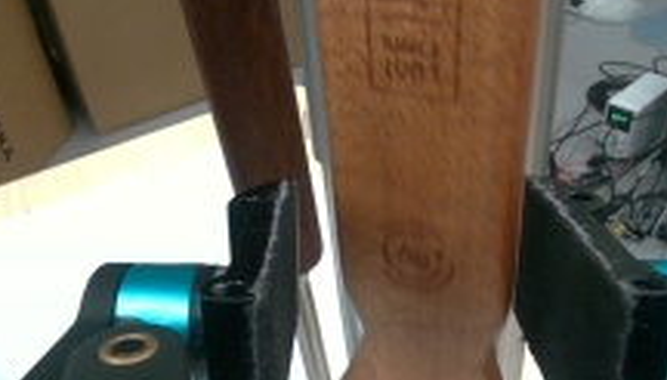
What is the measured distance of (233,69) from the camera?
0.399ft

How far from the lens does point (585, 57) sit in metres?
2.21

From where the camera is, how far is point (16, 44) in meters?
1.76

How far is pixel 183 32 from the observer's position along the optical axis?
2.00 m

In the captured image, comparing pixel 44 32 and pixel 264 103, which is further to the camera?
pixel 44 32

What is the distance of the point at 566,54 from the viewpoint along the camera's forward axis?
223.2 centimetres

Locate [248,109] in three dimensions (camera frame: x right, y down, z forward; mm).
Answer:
(-16, -15, 125)

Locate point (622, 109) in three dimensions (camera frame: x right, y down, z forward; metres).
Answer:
(0.715, -0.198, 1.656)

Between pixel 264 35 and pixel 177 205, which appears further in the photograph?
pixel 177 205

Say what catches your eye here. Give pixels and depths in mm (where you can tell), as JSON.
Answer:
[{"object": "wooden spatula", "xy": [421, 149]}, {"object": "dark wooden handle", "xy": [226, 26], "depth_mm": 117}]

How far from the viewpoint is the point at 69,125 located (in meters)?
2.02

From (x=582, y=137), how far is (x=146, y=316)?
189.8cm

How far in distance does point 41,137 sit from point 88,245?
142.1 centimetres

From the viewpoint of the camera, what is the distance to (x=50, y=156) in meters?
1.93

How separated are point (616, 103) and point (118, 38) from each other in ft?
4.41

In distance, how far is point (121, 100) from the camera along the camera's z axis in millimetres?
1982

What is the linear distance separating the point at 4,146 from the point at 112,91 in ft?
1.15

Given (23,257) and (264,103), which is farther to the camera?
(23,257)
